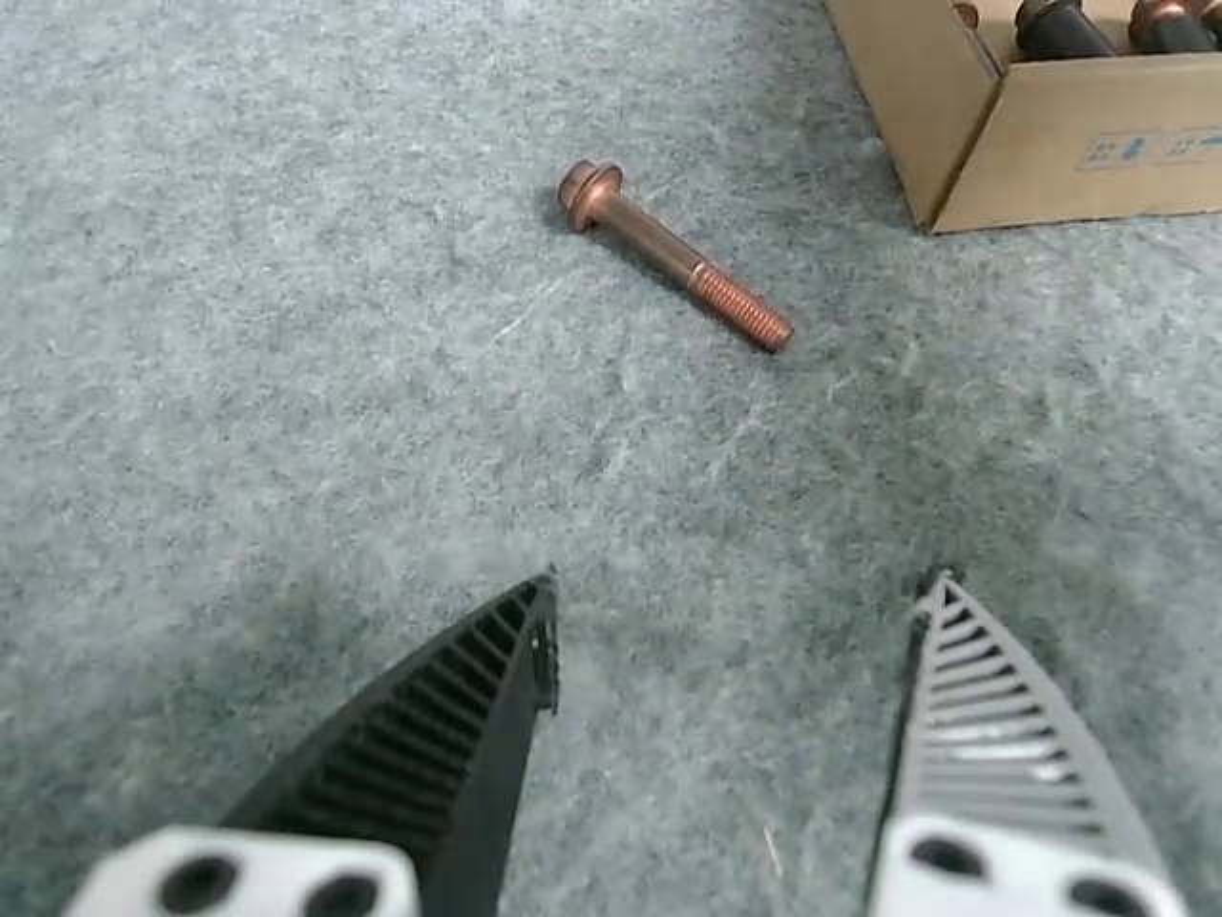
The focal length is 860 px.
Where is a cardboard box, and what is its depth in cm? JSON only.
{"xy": [1012, 134], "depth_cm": 21.7}
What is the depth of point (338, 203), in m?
0.251
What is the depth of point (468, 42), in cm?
28.9
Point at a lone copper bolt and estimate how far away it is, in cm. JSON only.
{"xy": [669, 255], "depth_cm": 23.3}
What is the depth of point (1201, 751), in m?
0.177
